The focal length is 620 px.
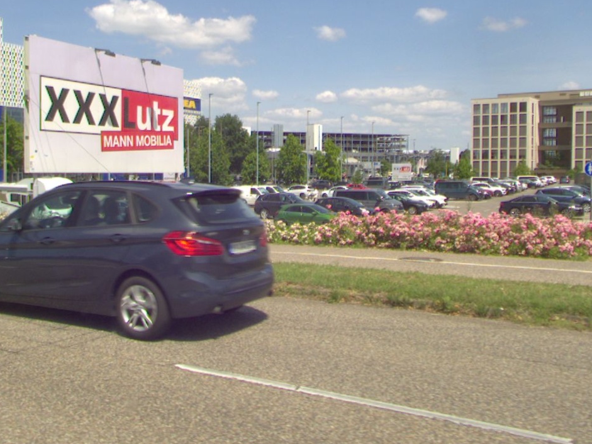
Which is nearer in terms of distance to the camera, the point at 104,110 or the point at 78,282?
the point at 78,282

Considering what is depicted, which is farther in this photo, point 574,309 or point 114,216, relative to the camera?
point 574,309

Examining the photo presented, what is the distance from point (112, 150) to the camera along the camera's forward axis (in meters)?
21.9

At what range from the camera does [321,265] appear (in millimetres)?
10193

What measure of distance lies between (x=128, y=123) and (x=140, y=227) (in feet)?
56.0

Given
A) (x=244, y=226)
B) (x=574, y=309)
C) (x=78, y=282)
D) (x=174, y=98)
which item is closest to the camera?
(x=244, y=226)

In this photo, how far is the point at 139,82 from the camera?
23.0 metres

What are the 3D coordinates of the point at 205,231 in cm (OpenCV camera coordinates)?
(-87, 9, 583)

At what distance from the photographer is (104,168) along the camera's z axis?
21.6 meters

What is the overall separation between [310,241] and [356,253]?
173cm

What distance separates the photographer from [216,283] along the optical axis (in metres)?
5.71

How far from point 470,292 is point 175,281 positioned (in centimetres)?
405

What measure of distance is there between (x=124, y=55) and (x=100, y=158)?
153 inches

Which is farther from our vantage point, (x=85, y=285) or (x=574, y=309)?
(x=574, y=309)

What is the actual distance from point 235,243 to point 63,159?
52.5 ft

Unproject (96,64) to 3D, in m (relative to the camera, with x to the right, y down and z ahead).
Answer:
(-7.05, -5.35, 20.92)

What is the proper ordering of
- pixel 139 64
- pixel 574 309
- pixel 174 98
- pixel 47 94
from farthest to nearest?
1. pixel 174 98
2. pixel 139 64
3. pixel 47 94
4. pixel 574 309

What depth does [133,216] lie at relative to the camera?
6560mm

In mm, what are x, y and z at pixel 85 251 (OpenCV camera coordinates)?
(-2240, 308, 6388)

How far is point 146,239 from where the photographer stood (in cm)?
603

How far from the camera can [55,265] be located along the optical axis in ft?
21.3

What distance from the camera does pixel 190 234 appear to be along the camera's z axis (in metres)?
5.94

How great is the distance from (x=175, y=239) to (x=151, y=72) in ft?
63.2
